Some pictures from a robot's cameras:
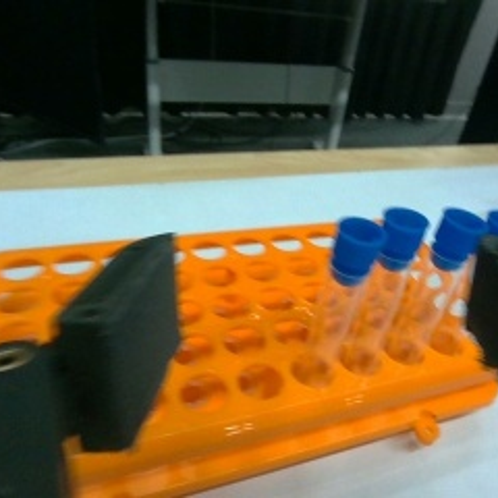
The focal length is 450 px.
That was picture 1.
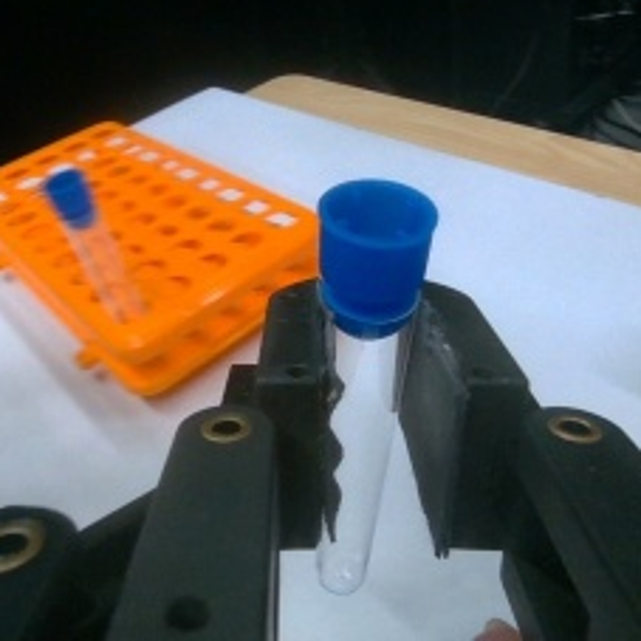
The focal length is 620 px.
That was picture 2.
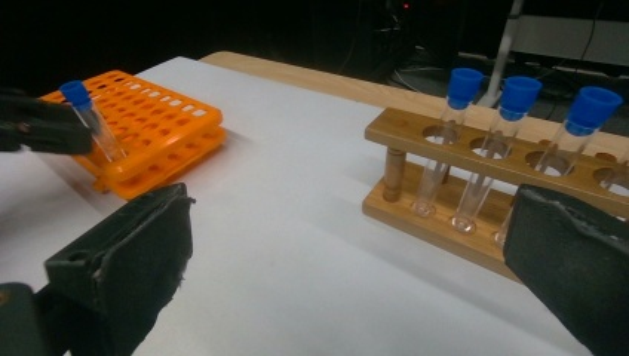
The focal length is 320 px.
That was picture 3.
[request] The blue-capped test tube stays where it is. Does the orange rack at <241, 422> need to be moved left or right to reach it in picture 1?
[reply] right
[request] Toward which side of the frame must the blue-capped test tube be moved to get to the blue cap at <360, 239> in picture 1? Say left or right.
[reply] left
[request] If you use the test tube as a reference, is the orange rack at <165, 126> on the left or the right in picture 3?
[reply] left
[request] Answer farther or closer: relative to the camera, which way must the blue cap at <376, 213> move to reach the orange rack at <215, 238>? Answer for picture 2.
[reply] farther
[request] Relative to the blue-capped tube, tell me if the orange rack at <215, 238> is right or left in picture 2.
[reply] right
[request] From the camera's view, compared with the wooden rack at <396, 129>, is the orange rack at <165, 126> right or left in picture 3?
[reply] left
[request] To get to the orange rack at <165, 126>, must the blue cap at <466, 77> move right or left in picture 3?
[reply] left
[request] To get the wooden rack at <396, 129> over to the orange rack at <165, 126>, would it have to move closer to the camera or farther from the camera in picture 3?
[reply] farther
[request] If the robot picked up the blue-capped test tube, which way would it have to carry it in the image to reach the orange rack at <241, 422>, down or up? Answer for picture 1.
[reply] down
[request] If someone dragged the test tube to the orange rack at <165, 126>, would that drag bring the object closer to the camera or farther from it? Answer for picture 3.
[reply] farther
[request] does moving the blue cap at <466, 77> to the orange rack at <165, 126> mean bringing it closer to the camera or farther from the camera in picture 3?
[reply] farther
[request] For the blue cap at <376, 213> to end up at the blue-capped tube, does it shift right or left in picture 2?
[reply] left
